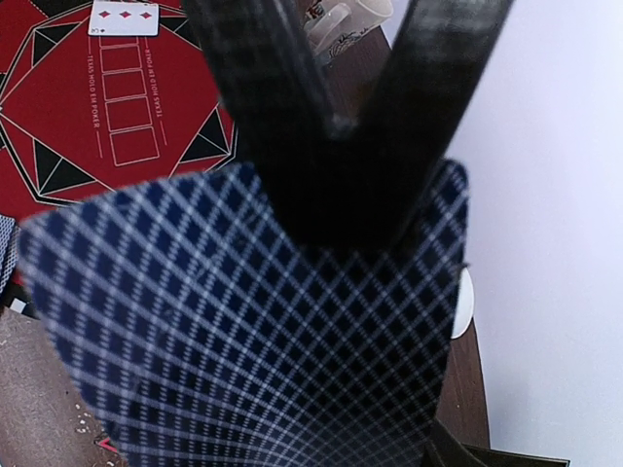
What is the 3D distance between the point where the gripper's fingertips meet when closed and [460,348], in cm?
51.1

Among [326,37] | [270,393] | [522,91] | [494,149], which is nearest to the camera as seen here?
[270,393]

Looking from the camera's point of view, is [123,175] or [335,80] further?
[335,80]

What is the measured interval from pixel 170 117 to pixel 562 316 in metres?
0.624

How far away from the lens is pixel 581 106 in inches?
14.05

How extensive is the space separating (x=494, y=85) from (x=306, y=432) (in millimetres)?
575

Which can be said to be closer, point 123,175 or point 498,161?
point 123,175

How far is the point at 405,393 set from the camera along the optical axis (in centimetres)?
6.2

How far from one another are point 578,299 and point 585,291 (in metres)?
0.017

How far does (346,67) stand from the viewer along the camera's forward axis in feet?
1.602

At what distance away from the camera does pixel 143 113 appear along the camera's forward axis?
293mm

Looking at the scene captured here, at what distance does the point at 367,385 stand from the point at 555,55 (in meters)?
0.561

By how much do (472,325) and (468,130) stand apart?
351 millimetres

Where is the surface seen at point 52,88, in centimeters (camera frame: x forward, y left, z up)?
(23.7, 26.6, 14.4)

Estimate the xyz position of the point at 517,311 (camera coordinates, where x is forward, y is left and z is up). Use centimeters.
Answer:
(48.9, -34.9, -14.0)

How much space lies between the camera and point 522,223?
46.8cm

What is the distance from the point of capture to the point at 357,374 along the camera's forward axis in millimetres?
61

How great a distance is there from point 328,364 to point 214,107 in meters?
0.345

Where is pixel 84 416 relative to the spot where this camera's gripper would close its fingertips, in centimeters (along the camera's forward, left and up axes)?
(11.6, 20.5, -10.8)

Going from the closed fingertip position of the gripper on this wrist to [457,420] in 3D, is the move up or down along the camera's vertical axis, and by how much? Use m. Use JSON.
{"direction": "down", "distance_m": 0.277}

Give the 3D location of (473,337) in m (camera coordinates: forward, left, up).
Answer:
(0.542, -0.291, -0.196)

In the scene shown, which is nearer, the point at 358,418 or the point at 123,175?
the point at 358,418

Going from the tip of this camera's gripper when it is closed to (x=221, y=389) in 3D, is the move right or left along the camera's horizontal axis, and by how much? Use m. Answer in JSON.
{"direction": "left", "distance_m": 0.019}

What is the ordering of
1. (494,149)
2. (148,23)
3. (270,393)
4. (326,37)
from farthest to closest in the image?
(494,149), (326,37), (148,23), (270,393)

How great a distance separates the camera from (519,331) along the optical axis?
487 millimetres

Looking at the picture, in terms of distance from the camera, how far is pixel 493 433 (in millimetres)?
529

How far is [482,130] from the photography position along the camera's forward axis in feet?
1.626
